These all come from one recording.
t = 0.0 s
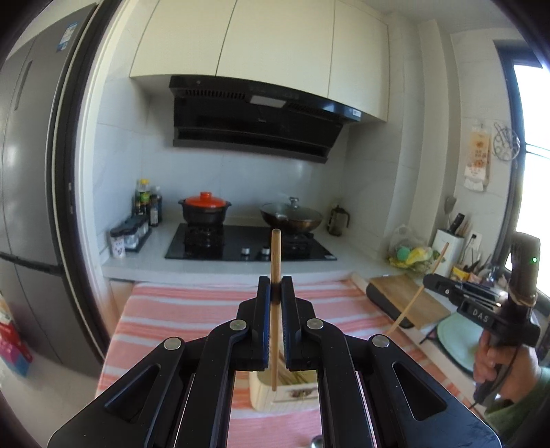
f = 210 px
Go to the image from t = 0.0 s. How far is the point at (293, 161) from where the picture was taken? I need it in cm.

The camera is 125.2 cm from the point at (293, 161).

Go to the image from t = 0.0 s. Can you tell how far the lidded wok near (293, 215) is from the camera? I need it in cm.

Its depth is about 95.6 cm.

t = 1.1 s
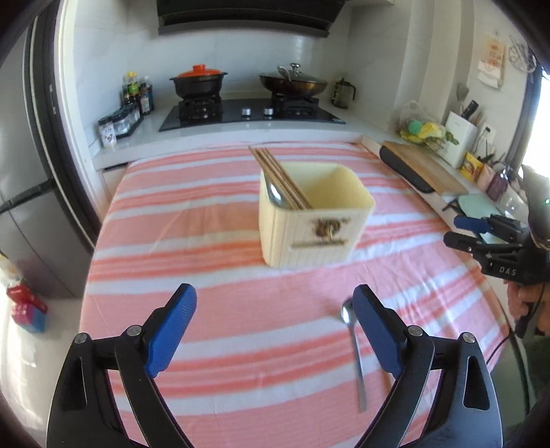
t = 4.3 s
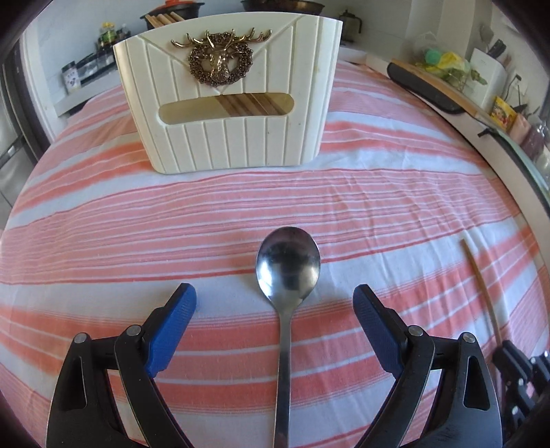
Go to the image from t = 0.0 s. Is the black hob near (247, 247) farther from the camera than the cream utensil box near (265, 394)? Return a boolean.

True

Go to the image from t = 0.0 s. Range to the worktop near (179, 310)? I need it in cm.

Maybe 56.3 cm.

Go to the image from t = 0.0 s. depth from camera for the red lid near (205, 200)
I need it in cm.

Maybe 90.1 cm.

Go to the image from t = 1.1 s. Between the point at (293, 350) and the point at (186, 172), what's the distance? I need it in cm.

It's about 49.3 cm.

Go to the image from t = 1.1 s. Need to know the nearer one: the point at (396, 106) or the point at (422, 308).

The point at (422, 308) sits closer.

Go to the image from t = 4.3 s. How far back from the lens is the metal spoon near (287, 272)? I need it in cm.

Its depth is about 10.6 cm.

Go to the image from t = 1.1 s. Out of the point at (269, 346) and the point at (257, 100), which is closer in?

The closer one is the point at (269, 346).

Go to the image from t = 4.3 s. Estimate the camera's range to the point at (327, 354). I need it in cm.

It's roughly 9.7 cm from the lens.

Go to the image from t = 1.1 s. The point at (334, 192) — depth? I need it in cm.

Roughly 37.8 cm from the viewpoint.

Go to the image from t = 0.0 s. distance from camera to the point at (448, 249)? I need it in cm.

It's 76.1 cm away.

